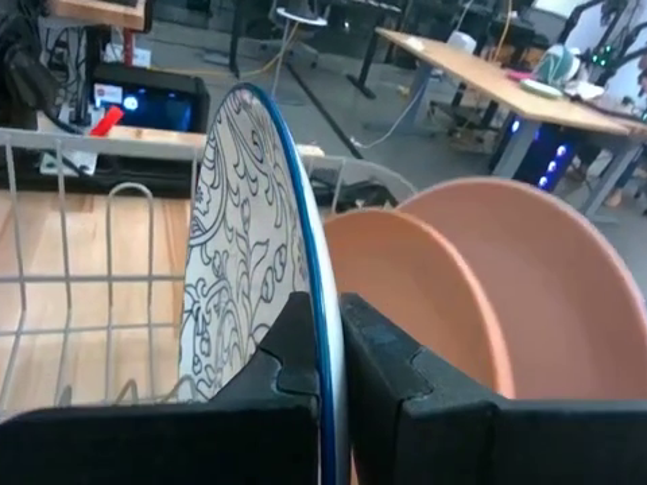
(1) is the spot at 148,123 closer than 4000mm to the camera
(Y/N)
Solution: Y.
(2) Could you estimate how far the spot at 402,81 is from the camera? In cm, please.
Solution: 428.8cm.
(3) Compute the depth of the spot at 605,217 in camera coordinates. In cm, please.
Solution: 311.3cm.
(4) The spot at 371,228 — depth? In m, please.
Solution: 0.214m.
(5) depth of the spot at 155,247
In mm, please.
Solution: 408mm.
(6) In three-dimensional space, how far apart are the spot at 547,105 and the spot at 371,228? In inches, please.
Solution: 100.3in.
